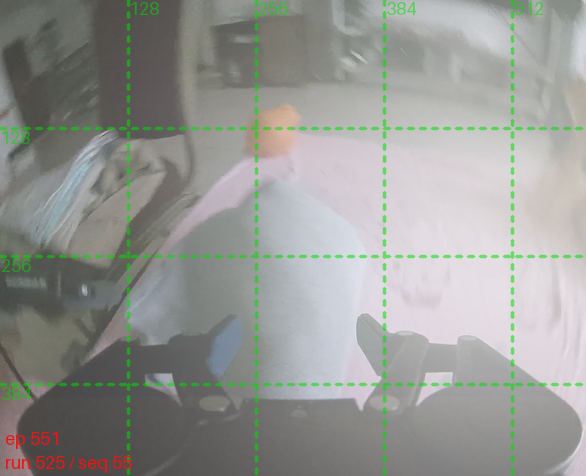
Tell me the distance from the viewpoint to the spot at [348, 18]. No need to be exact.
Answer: 6 ft.
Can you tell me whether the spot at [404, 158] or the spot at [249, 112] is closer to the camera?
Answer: The spot at [404, 158], it seems.
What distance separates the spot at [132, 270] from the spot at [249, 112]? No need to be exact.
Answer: It comes to 6 ft.
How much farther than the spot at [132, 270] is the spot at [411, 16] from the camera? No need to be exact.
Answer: About 4 ft.
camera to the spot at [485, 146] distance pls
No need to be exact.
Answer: It's roughly 4 ft from the lens.
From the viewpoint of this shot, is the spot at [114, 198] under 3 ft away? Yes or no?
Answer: Yes
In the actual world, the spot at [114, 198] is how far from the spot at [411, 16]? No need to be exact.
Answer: I'd say 7 ft.
